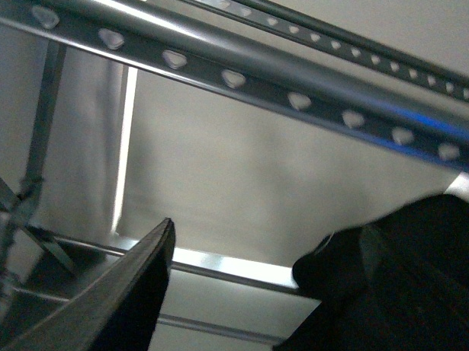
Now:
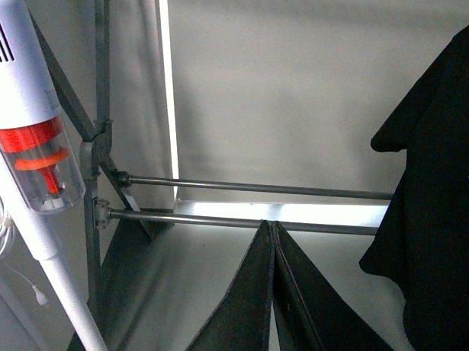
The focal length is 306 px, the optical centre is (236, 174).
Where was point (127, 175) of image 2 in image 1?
[52, 234]
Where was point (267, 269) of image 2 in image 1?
on the gripper
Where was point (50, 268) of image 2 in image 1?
out of view
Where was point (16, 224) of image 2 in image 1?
out of view
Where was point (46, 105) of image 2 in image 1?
out of view
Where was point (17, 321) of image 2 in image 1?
out of view
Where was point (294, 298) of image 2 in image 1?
on the gripper
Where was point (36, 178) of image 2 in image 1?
out of view
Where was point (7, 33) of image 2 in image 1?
out of view
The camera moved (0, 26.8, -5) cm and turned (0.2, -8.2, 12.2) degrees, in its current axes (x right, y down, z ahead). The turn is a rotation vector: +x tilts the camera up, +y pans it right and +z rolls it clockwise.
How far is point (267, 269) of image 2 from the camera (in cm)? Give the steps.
Match in image 1: it moves with the camera, so can't triangulate
Estimated depth ~ 7.5 cm
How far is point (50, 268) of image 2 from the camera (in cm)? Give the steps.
Match in image 1: out of view, so can't triangulate
Estimated depth ~ 55.5 cm
